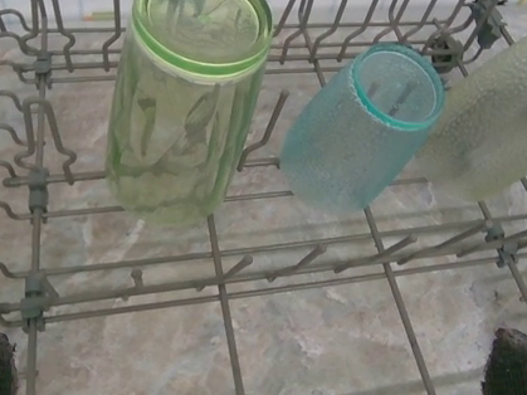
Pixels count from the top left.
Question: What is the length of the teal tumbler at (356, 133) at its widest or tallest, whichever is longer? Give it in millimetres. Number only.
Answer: 113

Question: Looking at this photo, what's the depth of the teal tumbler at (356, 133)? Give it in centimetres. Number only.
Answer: 26.6

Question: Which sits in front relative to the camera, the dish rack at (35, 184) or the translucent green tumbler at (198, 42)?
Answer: translucent green tumbler

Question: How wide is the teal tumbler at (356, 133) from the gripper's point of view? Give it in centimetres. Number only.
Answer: 6.5

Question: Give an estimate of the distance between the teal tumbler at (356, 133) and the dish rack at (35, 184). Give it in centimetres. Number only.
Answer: 20.1

